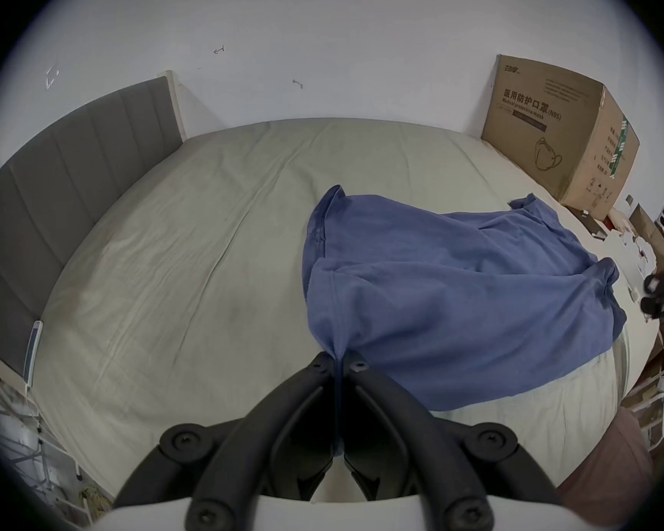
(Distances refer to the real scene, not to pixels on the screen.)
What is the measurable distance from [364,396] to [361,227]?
0.741 feet

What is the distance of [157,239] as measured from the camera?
302mm

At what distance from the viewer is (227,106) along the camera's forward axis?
73.9cm

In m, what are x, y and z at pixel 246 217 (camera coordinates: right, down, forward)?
(-0.138, -0.076, 0.326)

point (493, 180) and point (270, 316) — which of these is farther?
point (493, 180)

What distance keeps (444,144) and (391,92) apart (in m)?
0.378

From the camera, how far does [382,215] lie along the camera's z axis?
28.1 centimetres

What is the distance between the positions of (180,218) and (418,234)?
403 mm

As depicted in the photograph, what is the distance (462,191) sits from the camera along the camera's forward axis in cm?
39.1

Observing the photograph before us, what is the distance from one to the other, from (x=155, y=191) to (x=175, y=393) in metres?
0.523

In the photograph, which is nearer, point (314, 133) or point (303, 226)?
point (303, 226)

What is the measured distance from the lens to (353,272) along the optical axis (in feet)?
0.666

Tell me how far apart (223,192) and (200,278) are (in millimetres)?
219

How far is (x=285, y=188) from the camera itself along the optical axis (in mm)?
383

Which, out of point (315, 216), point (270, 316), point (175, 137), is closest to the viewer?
point (270, 316)

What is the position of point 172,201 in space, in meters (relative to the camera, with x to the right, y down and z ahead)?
(-0.350, -0.139, 0.382)

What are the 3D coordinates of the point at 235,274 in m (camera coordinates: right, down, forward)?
(-0.120, 0.011, 0.253)

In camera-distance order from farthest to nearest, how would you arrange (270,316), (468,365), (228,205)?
(228,205) → (270,316) → (468,365)

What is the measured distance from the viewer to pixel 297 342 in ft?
0.654

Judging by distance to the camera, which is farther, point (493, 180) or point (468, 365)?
point (493, 180)

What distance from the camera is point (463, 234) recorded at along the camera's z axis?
0.827 ft

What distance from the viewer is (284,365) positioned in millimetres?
184

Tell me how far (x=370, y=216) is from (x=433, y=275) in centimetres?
12.1
